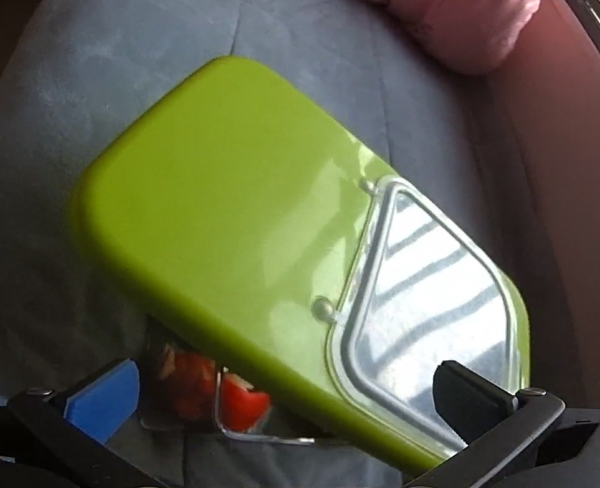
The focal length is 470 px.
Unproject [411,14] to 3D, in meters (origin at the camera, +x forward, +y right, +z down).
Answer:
(0.876, 0.241, -0.487)

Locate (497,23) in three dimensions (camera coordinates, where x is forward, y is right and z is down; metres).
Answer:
(0.788, 0.398, -0.440)

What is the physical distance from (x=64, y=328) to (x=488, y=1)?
88.4 cm

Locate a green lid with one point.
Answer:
(222, 245)

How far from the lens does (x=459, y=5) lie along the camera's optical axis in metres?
0.79

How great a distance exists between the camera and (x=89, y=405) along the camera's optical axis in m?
0.10

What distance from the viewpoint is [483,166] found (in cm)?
89.8

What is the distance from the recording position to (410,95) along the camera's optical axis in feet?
2.69

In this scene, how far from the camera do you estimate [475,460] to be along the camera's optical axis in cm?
7.1

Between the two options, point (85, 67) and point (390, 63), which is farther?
point (390, 63)

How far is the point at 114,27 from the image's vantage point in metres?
0.45

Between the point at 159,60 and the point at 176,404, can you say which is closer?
the point at 176,404

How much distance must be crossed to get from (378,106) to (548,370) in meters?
0.54

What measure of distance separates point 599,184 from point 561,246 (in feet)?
0.47

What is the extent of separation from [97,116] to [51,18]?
148 millimetres

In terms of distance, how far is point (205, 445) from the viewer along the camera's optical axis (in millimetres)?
351

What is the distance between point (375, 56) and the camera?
0.80 metres

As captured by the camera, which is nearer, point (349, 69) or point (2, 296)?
point (2, 296)

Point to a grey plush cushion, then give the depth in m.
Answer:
(159, 45), 0.479 m
